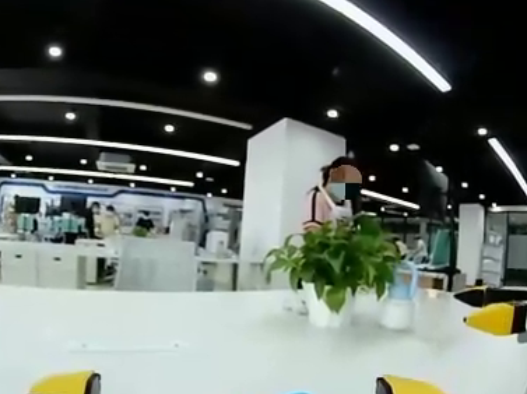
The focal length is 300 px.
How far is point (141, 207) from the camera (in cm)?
500.0
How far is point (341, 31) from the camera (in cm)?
192.8
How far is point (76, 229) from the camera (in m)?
4.694
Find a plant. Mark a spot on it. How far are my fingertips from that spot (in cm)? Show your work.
Where the fingertips would meet: pixel (249, 374), depth ≈ 11.6 cm
Plant: pixel (341, 256), depth ≈ 72.8 cm
Ahead = object depth - fingertip depth = 72.8 - 11.6 = 61.2 cm
Right of the fingertips ≈ 25.4 cm
Down from the fingertips ≈ -0.7 cm
Total distance = √(ahead² + right² + down²) = √(61.2² + 25.4² + (-0.7)²) = 66.3 cm
